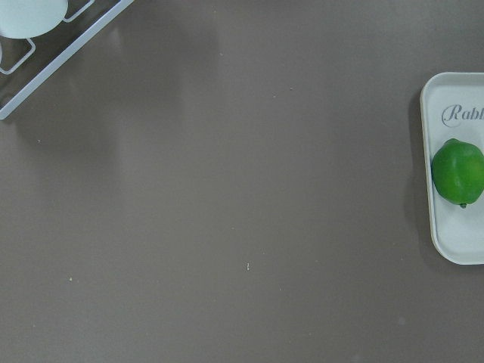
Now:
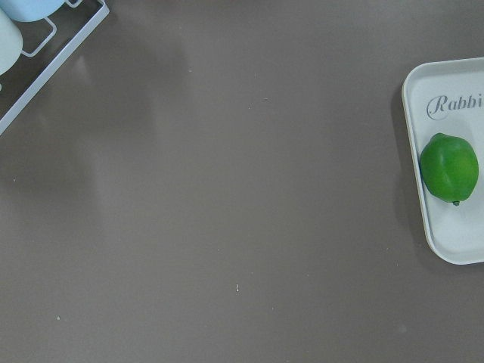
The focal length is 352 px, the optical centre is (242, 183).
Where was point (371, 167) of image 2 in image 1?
[385, 165]
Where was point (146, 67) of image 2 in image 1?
[178, 46]
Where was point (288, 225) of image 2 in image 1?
[302, 212]
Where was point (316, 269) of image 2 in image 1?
[325, 257]
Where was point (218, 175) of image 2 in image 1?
[239, 157]
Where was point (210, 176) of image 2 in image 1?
[231, 157]
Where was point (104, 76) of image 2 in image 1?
[137, 50]
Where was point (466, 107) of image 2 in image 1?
[478, 117]
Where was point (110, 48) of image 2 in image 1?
[145, 23]
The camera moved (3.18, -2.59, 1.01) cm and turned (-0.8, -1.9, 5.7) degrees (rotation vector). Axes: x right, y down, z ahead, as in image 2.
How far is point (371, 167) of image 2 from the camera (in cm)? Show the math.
Same point in image 1: (385, 165)
Lens distortion: small
Corrected for the turn = (385, 165) rotated by (0.8, 1.9, -5.7) degrees = (396, 145)
Shift in x = 396 - 371 = 25 px
Pixels from centre = 396 - 242 = 154 px
Depth = (focal length * move right - pixels from centre * move ahead) / shift = (352 * 3.18 - 154 * 1.01) / 25 = (1119.36 - 155.54) / 25 = 963.82 / 25 = 38.6 cm
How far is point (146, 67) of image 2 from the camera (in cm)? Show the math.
Same point in image 1: (178, 46)
Lens distortion: small
Corrected for the turn = (178, 46) rotated by (0.8, 1.9, -5.7) degrees = (176, 48)
Shift in x = 176 - 146 = 30 px
Pixels from centre = 176 - 242 = -66 px
Depth = (focal length * move right - pixels from centre * move ahead) / shift = (352 * 3.18 - (-66) * 1.01) / 30 = (1119.36 - (-66.66)) / 30 = 1186.02 / 30 = 39.5 cm
